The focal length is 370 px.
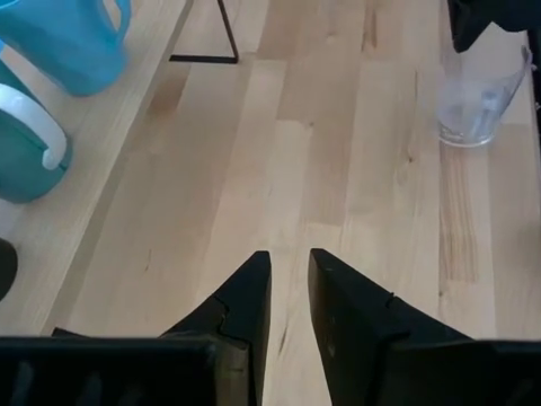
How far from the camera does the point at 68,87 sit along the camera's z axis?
12.16 inches

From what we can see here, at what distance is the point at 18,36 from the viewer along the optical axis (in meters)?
0.255

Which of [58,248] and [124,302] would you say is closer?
[58,248]

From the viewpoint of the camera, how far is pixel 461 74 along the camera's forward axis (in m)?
0.454

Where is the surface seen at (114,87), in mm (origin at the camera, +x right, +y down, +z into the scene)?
(-141, -104, 322)

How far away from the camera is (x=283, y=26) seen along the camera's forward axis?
0.530 m

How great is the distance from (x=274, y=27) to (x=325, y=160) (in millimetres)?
236

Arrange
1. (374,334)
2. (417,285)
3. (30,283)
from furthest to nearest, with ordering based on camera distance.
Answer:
(417,285), (30,283), (374,334)

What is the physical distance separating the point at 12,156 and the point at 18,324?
0.384 feet

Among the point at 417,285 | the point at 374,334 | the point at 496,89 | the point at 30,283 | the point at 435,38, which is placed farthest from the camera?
the point at 435,38

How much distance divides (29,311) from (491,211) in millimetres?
422

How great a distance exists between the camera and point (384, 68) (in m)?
0.474

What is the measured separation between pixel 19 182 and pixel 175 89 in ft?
0.962

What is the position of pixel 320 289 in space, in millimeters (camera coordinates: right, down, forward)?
(12, 21, 90)

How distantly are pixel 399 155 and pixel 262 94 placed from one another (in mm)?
192

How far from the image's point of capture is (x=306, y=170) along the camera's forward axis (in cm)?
42.8

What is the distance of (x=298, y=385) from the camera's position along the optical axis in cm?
33.6

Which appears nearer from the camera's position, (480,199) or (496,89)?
(480,199)

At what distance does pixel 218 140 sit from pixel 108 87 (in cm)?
16.4

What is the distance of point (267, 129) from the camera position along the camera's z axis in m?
0.460

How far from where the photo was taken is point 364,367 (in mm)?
64

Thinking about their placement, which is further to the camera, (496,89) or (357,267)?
(496,89)

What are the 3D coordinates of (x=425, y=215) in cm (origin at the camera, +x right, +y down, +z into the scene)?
(16.0, 1.4, 38.7)
